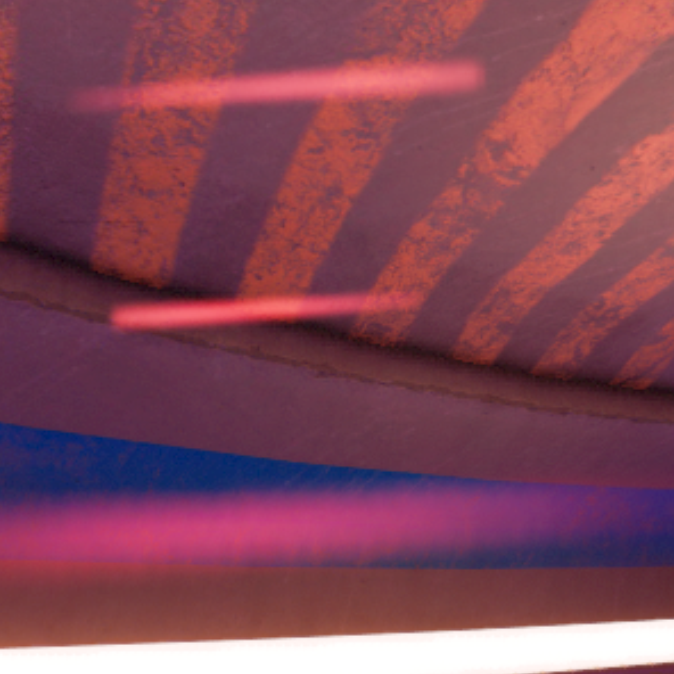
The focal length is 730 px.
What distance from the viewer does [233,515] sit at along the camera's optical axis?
9.90 metres

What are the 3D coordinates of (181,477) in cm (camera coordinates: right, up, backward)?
(-194, -163, -914)

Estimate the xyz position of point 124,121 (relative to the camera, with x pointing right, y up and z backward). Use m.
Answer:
(-1.78, 1.79, -5.71)

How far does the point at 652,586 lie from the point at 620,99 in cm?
1081

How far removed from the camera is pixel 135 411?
8.12 m

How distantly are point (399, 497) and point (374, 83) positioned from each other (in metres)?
7.06

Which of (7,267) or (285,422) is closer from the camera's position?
(7,267)

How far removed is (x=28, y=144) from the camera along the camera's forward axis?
569 cm

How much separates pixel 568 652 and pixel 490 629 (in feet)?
5.78

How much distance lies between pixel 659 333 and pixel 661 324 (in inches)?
10.7

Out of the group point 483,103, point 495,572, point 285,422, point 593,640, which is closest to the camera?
point 483,103

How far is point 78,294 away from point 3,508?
2725 millimetres

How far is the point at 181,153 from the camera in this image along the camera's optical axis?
20.3ft

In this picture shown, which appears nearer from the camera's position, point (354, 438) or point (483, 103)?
point (483, 103)

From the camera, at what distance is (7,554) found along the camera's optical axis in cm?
813

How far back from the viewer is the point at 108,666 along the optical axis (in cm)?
947

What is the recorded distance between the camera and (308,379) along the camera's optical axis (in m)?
8.88

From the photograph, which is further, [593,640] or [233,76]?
[593,640]

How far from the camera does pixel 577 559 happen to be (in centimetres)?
1372

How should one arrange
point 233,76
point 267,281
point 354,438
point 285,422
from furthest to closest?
1. point 354,438
2. point 285,422
3. point 267,281
4. point 233,76

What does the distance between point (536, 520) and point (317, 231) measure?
302 inches

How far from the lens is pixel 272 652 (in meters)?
11.0

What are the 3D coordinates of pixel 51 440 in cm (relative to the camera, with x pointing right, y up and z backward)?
(-311, -107, -790)
